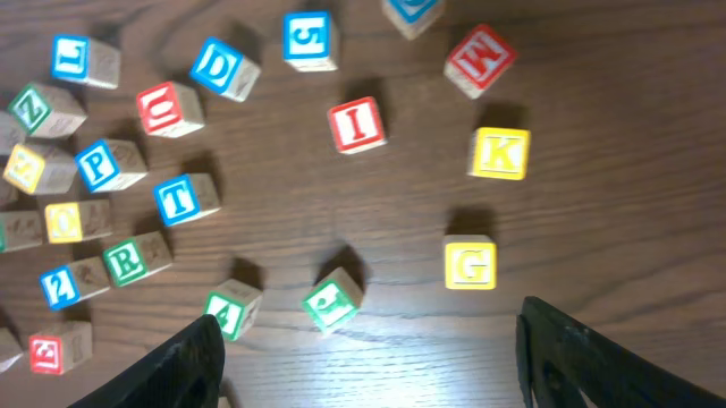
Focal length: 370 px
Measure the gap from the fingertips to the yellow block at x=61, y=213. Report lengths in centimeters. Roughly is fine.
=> about 30 cm
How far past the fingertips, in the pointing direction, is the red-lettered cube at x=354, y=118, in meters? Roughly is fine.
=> about 0.17 m
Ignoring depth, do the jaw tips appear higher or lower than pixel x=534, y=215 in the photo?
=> lower
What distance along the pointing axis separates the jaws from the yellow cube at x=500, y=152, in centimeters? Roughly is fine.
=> about 15 cm
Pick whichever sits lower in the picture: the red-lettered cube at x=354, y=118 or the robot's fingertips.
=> the robot's fingertips
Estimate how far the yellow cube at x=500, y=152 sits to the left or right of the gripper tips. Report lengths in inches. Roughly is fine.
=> right: 3 in
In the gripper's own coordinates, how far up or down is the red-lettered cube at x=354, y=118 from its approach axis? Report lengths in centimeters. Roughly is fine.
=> up: 2 cm
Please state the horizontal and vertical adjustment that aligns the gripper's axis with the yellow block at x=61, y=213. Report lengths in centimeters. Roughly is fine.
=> left: 23 cm / down: 5 cm
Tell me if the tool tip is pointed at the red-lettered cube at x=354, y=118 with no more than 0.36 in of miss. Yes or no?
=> no
